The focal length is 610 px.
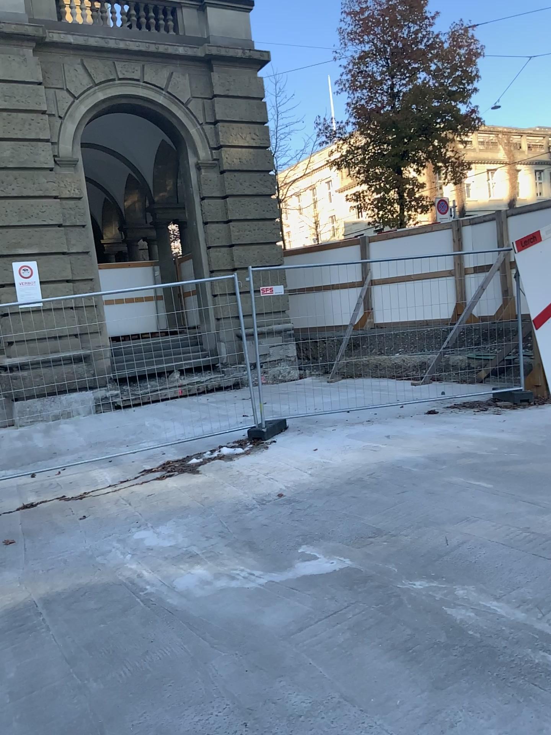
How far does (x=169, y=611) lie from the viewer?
10.6 ft

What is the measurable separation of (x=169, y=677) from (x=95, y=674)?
0.37 m

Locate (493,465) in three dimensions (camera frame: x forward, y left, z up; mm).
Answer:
(4730, -1703, -820)

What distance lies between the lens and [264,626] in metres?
2.94

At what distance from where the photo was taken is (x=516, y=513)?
12.5 ft

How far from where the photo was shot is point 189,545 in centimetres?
409

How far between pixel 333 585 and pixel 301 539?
70cm

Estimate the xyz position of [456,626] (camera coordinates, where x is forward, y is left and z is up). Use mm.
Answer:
(2705, -808, -1182)

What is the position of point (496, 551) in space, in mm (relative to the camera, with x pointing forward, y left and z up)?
(3354, -1223, -1055)

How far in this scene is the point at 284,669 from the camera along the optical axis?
8.39ft

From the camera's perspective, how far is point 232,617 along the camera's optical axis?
3.07 metres

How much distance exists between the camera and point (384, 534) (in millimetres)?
3818

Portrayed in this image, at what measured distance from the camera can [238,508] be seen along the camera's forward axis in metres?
4.68

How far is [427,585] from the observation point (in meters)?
3.09

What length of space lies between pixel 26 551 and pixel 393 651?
9.43ft
